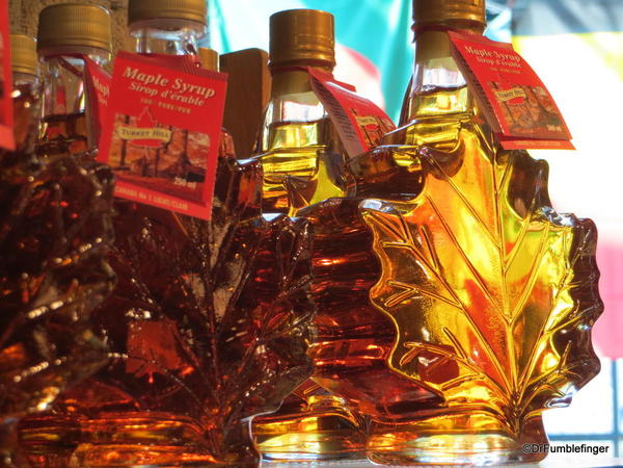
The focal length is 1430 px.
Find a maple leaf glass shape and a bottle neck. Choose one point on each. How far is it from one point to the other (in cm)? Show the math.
Maple leaf glass shape: pixel (482, 302), depth ≈ 50.7 cm
Bottle neck: pixel (436, 78), depth ≈ 53.5 cm
Difference in the image plane ≈ 8.3 cm
Depth difference = 53.5 - 50.7 = 2.8 cm
Total distance = sqrt(difference in the image plane^2 + depth difference^2) = sqrt(8.3^2 + 2.8^2) = 8.8 cm
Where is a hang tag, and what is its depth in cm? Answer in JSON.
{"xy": [165, 131], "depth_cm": 44.8}
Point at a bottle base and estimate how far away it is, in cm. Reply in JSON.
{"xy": [452, 445], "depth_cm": 49.4}
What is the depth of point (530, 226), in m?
0.521
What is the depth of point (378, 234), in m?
0.498
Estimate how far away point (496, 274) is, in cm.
51.1
